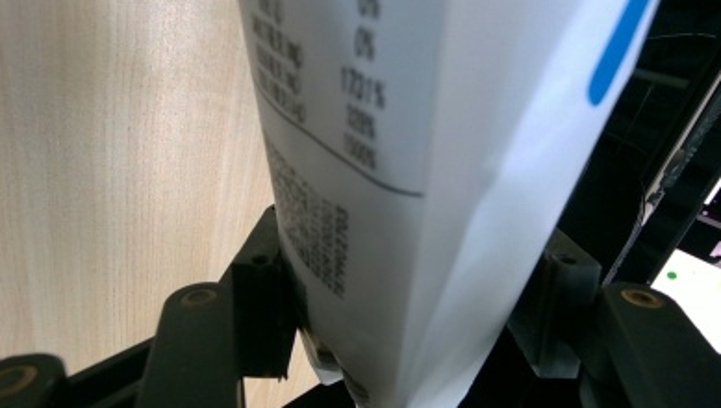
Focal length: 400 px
- the spot at pixel (x=564, y=344) range from camera: 7.8 centimetres
- Euclidean the spot at pixel (x=401, y=266)–the spot at pixel (x=171, y=273): 19.6 centimetres
- the spot at pixel (x=25, y=110) compared to the spot at pixel (x=56, y=345), nearer: the spot at pixel (x=25, y=110)
- the spot at pixel (x=401, y=266) compared to the spot at pixel (x=171, y=273), nearer: the spot at pixel (x=401, y=266)
- the spot at pixel (x=438, y=351) z-depth: 6.4 centimetres
- the spot at pixel (x=152, y=273) depth from viewpoint: 20.6 centimetres
